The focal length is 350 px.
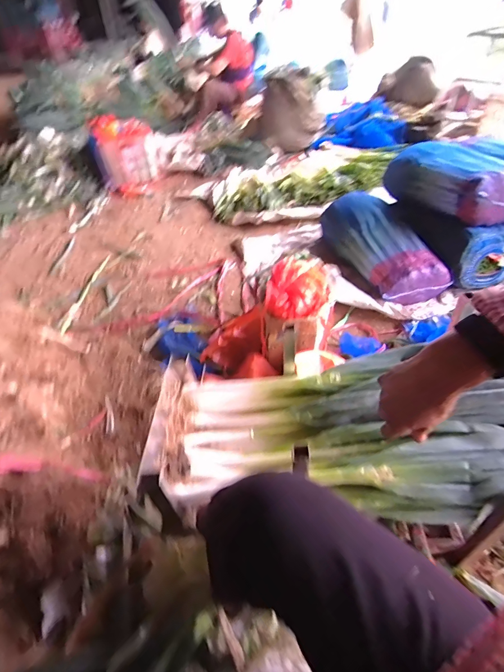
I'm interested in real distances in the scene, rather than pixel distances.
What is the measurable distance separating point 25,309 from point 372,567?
5.323ft

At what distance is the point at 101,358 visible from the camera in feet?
4.173

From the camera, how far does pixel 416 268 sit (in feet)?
4.497

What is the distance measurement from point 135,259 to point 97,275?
218 mm

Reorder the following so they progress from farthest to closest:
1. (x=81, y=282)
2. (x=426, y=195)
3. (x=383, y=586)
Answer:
(x=81, y=282) → (x=426, y=195) → (x=383, y=586)

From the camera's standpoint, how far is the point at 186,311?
1454 millimetres

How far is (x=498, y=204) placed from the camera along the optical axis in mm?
1382

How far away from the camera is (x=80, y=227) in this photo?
84.37 inches

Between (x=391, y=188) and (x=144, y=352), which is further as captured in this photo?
(x=391, y=188)

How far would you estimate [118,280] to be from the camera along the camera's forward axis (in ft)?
5.452

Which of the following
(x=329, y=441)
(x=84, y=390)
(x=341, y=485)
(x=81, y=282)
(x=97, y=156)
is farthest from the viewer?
(x=97, y=156)

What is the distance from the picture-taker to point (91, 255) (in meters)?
1.803

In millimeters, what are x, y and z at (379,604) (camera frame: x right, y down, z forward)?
(137, 287, 380)

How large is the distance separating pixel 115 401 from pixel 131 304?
0.540 metres

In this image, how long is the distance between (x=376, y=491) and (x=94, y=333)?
3.739 feet

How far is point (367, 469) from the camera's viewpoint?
0.625 metres

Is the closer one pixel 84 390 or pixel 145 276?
pixel 84 390

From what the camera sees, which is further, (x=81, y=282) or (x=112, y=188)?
(x=112, y=188)

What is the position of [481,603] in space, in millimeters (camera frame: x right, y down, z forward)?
(282, 329, 436)

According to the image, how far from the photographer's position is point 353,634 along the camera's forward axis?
37.8cm

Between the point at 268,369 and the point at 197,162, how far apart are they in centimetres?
206.2

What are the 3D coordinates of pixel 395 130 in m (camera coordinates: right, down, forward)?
(0.916, -1.311, 2.263)

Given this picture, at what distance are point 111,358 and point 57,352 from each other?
179mm
